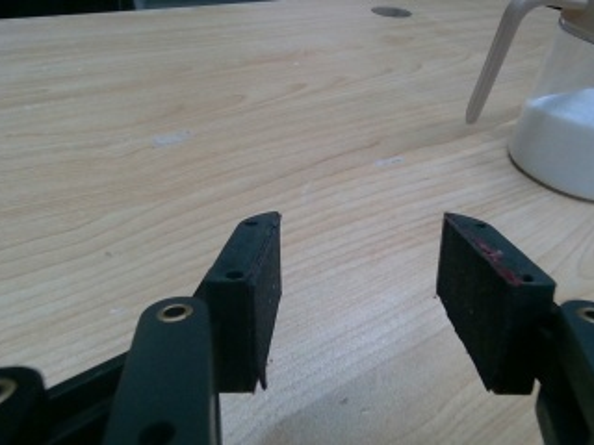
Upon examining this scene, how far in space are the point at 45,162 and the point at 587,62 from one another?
0.890ft

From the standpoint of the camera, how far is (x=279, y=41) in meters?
0.378

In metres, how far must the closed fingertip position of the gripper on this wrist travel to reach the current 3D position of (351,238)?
0.068

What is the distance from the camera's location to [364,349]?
13.8cm

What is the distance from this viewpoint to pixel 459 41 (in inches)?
15.93

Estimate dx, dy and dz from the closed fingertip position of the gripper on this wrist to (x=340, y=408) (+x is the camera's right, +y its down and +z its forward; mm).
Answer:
(-4, 50, 10)

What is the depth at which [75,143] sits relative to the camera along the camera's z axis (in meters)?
0.232

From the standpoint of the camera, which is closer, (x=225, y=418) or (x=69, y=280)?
(x=225, y=418)

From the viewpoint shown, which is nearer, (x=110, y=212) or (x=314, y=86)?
(x=110, y=212)

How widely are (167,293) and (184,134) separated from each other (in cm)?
12.1

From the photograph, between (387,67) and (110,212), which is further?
(387,67)

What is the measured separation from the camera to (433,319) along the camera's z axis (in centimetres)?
14.8

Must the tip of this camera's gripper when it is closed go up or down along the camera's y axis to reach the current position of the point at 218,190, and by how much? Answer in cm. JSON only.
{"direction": "up", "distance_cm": 2.4}

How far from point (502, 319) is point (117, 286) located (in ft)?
0.447

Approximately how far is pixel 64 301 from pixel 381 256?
124 millimetres

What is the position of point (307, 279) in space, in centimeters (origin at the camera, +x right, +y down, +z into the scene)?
(0.4, 2.3, 16.2)

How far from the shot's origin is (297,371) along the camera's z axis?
0.132 metres

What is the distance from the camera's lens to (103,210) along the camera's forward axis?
0.191 m

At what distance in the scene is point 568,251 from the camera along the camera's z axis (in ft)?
0.577

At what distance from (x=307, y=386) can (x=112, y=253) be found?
0.098 m

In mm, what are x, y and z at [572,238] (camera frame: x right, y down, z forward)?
(132, 8, 183)

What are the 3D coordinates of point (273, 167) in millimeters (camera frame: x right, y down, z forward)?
(-12, -30, 221)

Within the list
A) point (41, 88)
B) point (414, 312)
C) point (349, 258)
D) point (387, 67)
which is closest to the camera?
point (414, 312)

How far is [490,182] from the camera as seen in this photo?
0.707 ft

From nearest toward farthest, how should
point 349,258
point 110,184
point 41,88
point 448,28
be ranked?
point 349,258, point 110,184, point 41,88, point 448,28

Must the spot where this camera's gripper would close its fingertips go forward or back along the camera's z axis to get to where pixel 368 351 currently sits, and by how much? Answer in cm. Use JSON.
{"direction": "forward", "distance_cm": 2.5}

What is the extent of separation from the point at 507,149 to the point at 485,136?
0.058 ft
